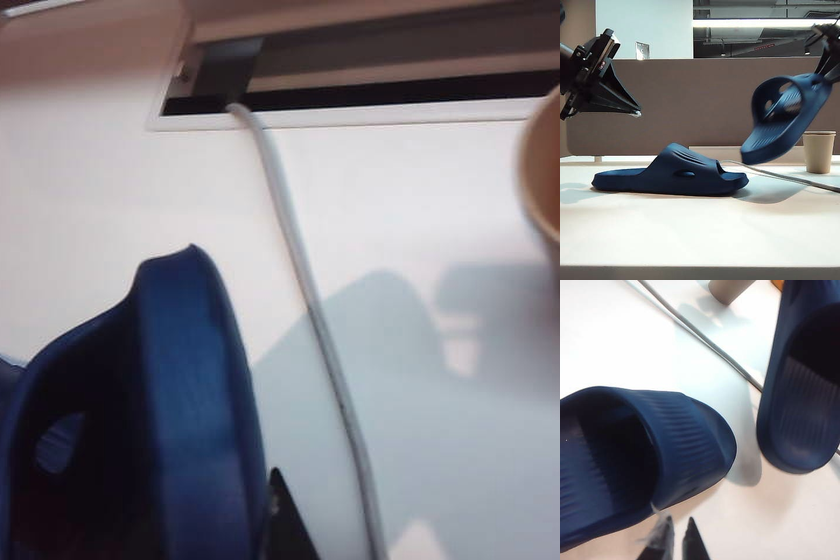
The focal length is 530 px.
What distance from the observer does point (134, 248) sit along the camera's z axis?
1.366 feet

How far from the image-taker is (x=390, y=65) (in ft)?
1.167

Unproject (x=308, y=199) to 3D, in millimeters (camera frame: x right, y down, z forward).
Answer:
(19, -54, 353)

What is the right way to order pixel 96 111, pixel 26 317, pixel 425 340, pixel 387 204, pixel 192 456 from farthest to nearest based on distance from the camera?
pixel 96 111, pixel 26 317, pixel 387 204, pixel 425 340, pixel 192 456

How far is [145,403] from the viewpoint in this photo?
0.086m

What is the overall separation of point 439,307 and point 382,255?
0.155 feet

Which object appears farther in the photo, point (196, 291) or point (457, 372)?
point (457, 372)

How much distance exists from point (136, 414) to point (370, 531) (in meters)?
0.222

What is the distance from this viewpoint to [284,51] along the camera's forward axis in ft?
1.336

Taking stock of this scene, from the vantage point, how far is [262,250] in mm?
358

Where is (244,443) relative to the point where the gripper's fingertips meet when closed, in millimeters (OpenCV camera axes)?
(4, -11, -12)

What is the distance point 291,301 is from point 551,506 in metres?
0.173

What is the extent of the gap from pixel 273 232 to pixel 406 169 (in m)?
0.095

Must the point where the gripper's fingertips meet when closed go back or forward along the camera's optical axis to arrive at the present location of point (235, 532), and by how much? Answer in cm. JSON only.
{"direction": "back", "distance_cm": 1.8}

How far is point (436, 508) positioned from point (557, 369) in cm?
8.9

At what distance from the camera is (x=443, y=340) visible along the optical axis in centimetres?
28.4

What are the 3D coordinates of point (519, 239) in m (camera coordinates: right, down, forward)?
(0.127, -0.021, 0.282)

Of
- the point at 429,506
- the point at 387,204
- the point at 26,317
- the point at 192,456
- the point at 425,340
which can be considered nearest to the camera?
the point at 192,456

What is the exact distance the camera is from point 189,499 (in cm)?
8.0

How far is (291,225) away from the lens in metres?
0.353

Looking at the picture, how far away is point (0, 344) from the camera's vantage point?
1.495 ft

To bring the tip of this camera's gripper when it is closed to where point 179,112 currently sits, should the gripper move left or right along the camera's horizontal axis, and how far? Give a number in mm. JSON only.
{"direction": "left", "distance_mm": 74}

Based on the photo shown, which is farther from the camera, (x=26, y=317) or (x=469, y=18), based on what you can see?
(x=26, y=317)

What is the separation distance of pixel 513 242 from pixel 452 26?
156mm

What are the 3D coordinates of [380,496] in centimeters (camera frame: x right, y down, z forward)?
(5.1, 11.1, 27.4)

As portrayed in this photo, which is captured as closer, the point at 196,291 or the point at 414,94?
the point at 196,291

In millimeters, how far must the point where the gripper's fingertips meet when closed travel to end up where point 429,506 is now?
201
